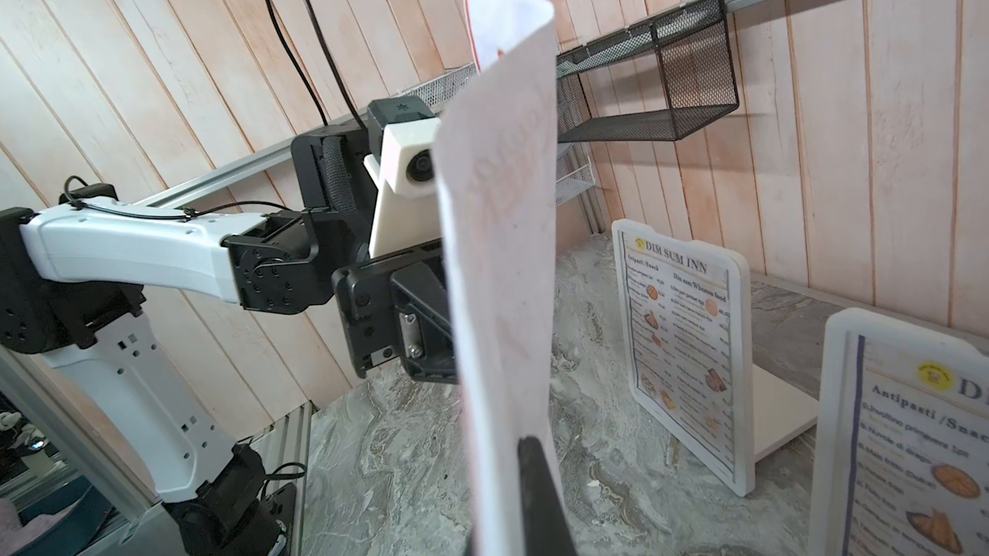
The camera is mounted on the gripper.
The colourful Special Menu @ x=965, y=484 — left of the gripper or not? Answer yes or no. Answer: No
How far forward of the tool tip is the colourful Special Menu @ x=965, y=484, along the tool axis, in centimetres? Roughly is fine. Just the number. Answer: 6
